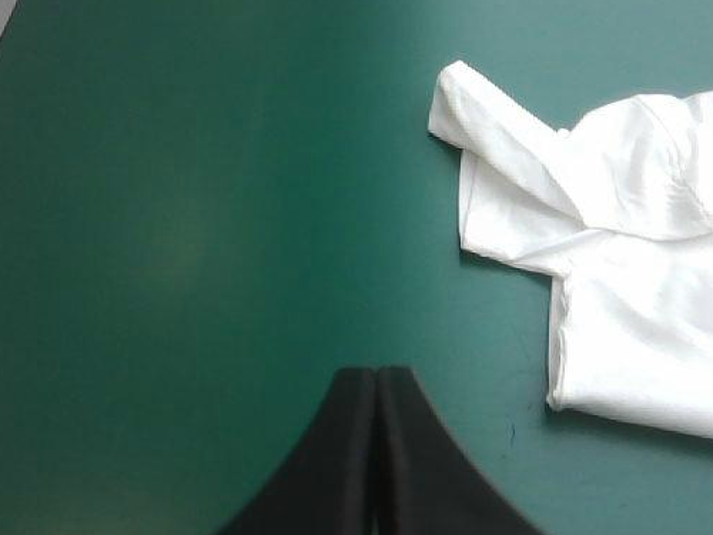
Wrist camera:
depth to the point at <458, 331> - 37cm
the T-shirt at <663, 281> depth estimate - 37cm
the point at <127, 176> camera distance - 44cm
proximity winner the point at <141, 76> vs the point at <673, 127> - the point at <673, 127>
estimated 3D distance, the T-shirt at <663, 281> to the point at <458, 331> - 11cm
